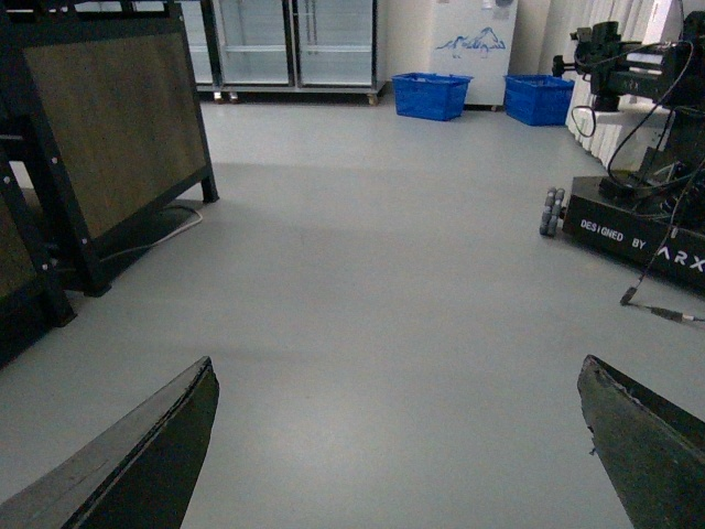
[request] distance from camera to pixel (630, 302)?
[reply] Roughly 1059 millimetres.
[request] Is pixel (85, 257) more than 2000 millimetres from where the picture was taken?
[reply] No
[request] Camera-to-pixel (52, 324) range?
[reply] I'd estimate 1022 millimetres.
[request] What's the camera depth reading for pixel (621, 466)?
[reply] 83 millimetres from the camera.
